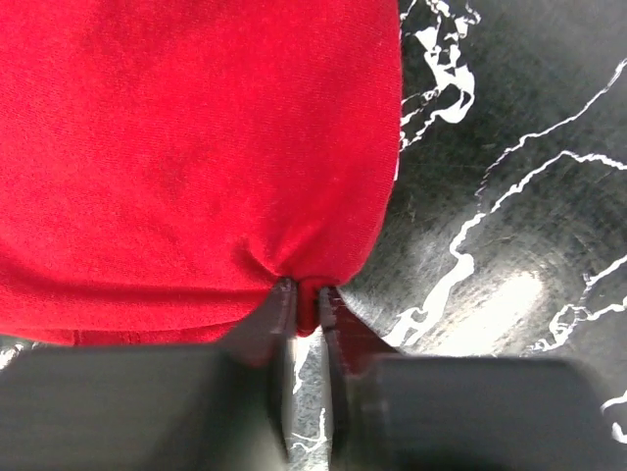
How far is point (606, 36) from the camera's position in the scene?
11.6cm

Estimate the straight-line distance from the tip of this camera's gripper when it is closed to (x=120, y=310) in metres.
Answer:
0.077

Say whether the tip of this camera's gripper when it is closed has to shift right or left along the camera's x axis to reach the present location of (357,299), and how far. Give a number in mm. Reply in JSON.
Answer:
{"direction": "right", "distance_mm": 19}

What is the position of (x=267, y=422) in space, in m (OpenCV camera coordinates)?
(-0.010, 0.039, 0.082)

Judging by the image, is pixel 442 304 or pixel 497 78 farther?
pixel 442 304

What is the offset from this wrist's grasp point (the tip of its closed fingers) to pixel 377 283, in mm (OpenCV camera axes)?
(27, -2, 2)

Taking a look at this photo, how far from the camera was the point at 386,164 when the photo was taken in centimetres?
13.2

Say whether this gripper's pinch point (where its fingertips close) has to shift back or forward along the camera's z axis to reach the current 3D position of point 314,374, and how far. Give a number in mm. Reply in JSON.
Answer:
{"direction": "forward", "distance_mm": 20}

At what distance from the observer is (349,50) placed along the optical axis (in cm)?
12.0

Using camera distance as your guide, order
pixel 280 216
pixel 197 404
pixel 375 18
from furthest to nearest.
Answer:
pixel 280 216 → pixel 375 18 → pixel 197 404

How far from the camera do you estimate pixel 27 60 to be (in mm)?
124

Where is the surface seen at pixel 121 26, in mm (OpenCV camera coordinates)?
(-61, -67, 119)

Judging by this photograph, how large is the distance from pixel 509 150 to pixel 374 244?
5.7 centimetres

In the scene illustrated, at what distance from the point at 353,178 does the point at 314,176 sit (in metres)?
0.013

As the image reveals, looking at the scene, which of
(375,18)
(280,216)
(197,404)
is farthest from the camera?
(280,216)

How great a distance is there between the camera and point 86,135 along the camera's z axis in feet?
0.431

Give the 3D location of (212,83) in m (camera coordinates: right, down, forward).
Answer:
(-0.034, -0.051, 0.125)

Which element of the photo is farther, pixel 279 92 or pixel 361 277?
pixel 361 277

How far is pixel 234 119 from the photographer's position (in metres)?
0.129

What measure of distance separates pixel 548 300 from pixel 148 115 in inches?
6.38

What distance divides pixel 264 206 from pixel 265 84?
41 mm

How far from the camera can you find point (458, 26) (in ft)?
0.392

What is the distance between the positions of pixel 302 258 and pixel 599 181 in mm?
107

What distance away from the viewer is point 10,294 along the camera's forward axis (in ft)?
0.495

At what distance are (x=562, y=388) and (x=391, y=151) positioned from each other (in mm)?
107

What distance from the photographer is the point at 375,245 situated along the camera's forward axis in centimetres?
14.6

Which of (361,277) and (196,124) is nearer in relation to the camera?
(196,124)
